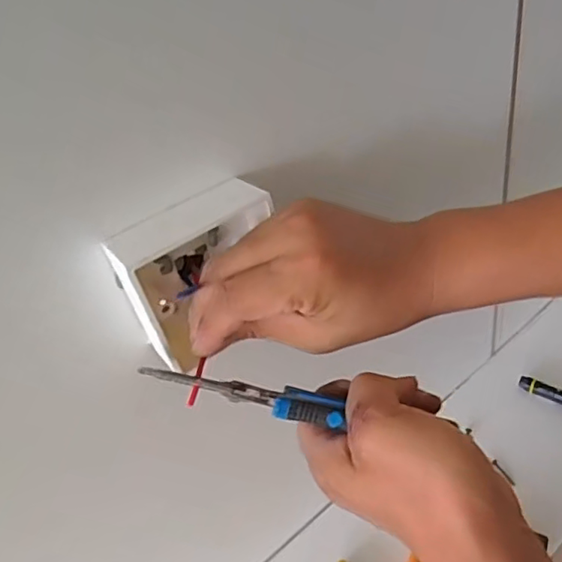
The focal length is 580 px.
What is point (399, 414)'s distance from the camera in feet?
0.857

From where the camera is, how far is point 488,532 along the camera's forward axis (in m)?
0.236

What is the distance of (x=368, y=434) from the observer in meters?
0.260

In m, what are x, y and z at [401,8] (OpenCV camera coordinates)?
(0.088, -0.195, 0.402)

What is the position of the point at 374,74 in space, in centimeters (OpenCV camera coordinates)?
(7.4, -15.9, 43.7)

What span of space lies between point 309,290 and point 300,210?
0.145 feet

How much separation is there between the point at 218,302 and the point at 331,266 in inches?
2.35

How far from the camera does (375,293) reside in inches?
11.55

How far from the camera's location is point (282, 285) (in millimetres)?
285

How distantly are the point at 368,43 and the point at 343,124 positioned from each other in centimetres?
7.0

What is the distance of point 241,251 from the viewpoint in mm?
303

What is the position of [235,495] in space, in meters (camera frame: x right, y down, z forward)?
(-0.040, 0.222, 0.624)

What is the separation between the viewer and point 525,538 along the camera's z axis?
248 mm

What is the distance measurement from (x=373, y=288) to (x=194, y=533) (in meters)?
0.429

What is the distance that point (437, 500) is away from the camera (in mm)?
242

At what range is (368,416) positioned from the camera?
0.262 meters

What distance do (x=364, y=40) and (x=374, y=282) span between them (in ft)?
0.726
